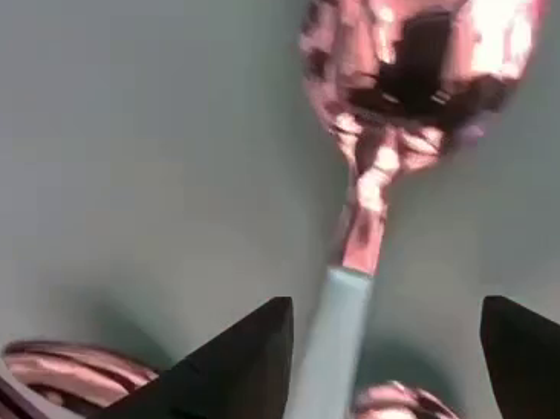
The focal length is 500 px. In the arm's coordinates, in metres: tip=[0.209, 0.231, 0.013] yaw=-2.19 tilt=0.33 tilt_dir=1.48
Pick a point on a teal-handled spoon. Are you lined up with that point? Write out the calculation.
Teal-handled spoon: at (355, 228)
Spot straight below the gripper: (413, 284)
Error right in the image ~ -0.013 m
Error up in the image ~ 0.017 m
Image right, in the arm's axes = (cos(yaw), sin(yaw)) = (cos(-2.19), sin(-2.19)) = (-0.580, -0.814)
Image up, in the arm's axes = (-sin(yaw), cos(yaw)) = (0.814, -0.580)
Move = error right * image right + error up * image up = -0.013 * (-0.580, -0.814) + 0.017 * (0.814, -0.580) = (0.021, 0.001) m
Goal = tip + move = (0.209, 0.231) + (0.021, 0.001) = (0.230, 0.232) m
Distance to move = sqrt(0.021**2 + 0.001**2) = 0.021 m
Lined up (within 0.02 m)? 0.021 >= 0.02, so no
